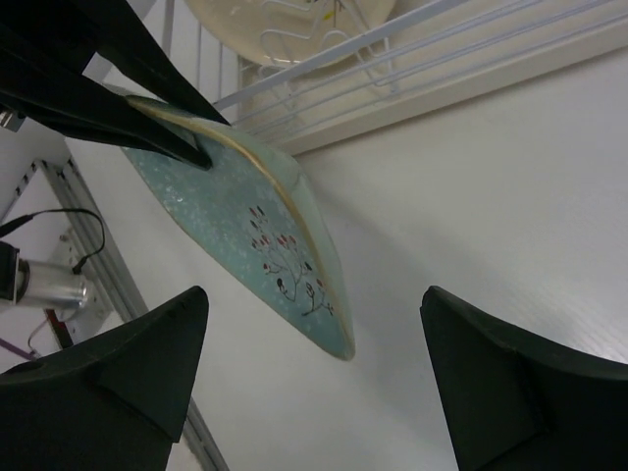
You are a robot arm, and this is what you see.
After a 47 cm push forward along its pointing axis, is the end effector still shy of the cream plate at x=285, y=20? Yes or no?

no

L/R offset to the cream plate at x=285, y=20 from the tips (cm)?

left by 2.7 cm

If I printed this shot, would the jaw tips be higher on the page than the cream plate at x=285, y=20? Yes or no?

no

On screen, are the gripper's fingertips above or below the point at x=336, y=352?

above

